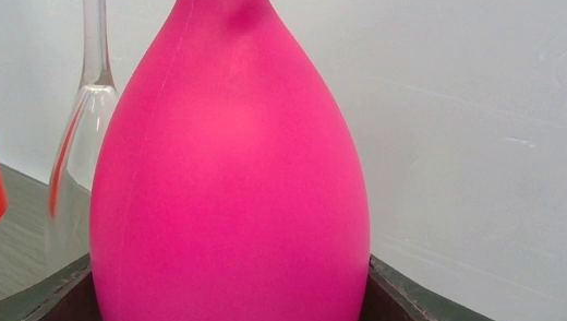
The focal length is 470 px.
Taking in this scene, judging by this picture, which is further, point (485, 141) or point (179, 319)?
point (485, 141)

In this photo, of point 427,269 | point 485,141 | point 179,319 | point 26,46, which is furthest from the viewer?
point 26,46

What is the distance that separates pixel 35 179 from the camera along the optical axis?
0.631m

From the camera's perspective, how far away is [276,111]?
9.2 cm

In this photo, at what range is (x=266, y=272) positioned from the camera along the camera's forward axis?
3.60 inches

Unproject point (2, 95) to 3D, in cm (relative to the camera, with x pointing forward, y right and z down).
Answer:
(60.5, -37.6, -8.8)

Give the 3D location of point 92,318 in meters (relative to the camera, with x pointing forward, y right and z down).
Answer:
(0.101, -0.044, 0.036)

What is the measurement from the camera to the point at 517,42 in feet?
1.185

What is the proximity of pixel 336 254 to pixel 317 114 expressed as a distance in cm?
2.9

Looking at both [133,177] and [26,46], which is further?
[26,46]

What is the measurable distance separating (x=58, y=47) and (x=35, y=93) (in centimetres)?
7.9

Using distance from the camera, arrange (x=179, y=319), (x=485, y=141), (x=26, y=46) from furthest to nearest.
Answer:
(x=26, y=46)
(x=485, y=141)
(x=179, y=319)

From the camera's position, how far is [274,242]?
9.1 centimetres

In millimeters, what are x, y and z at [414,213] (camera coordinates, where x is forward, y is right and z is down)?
(431, 116, 48)

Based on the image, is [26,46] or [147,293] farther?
[26,46]

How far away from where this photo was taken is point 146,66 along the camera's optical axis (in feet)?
0.316

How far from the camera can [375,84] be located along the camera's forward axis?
1.348 ft

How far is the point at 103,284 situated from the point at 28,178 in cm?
59.6

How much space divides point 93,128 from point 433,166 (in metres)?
0.300

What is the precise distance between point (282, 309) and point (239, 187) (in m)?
0.026

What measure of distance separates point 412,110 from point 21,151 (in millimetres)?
520

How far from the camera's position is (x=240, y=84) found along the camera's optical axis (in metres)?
0.090

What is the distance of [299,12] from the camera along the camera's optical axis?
1.370ft
